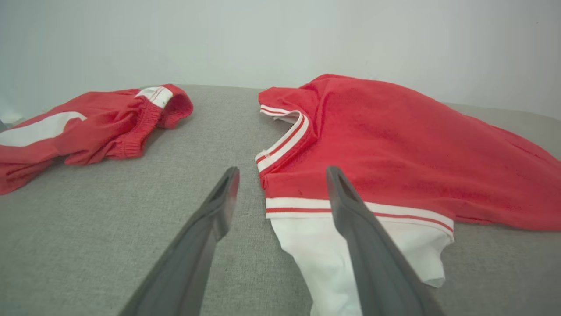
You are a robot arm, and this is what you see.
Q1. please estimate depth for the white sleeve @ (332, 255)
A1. approximately 0.161 meters

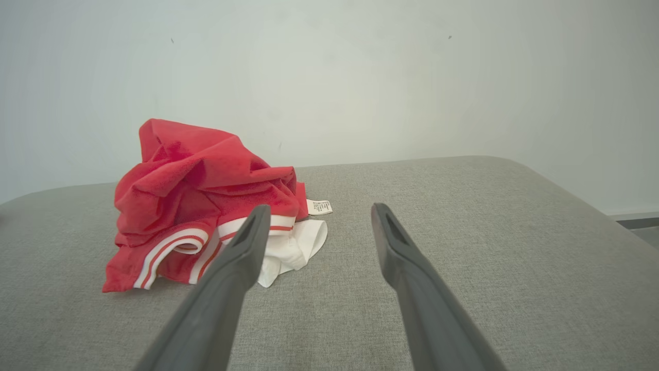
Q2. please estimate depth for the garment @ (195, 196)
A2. approximately 0.207 meters

